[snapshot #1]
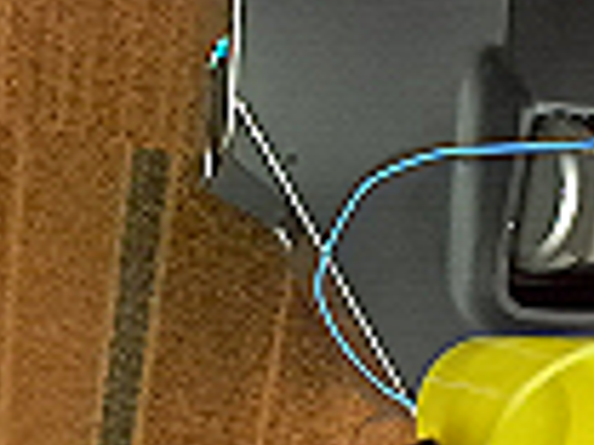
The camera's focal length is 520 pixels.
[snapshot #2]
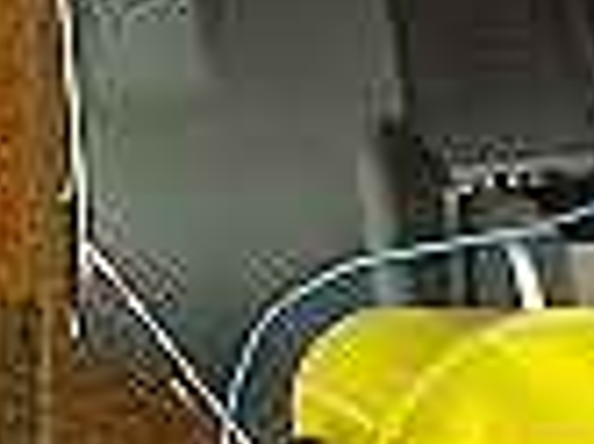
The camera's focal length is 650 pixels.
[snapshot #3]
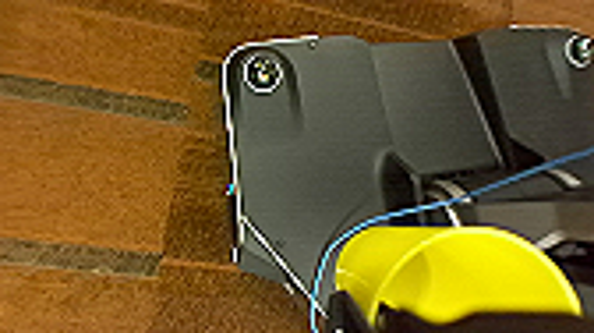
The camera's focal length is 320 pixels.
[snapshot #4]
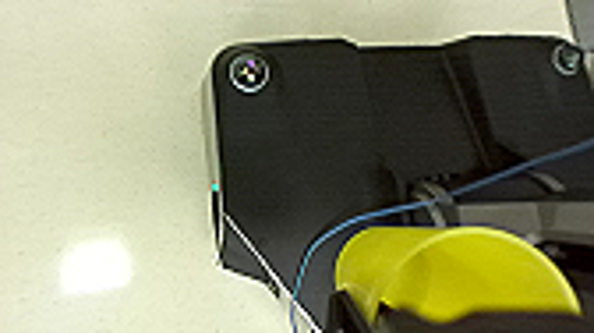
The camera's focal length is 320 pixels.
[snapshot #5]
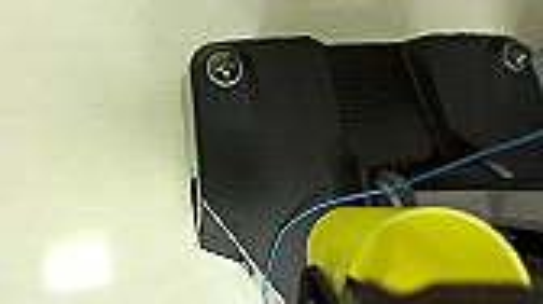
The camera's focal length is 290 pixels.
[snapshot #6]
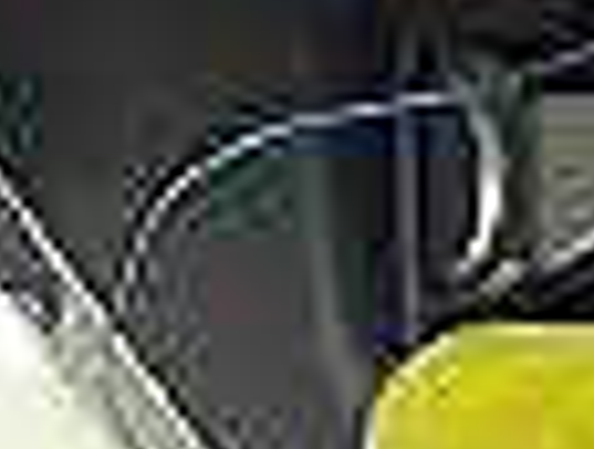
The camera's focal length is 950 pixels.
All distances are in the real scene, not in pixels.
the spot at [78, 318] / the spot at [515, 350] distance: 13.9 inches
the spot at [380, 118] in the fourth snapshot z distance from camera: 19.9 inches
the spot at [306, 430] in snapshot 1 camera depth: 32.1 inches
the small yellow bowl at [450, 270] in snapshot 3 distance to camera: 6.5 inches
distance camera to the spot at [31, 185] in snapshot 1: 26.6 inches
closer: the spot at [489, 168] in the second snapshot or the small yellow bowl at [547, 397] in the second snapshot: The small yellow bowl at [547, 397] in the second snapshot
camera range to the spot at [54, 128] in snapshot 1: 26.3 inches
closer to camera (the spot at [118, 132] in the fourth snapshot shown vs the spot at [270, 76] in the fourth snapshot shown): The spot at [270, 76] in the fourth snapshot shown
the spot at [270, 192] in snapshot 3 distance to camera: 16.9 inches
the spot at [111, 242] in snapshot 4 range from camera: 26.7 inches
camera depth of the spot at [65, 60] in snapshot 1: 25.7 inches
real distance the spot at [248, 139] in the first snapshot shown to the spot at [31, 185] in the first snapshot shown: 15.6 inches
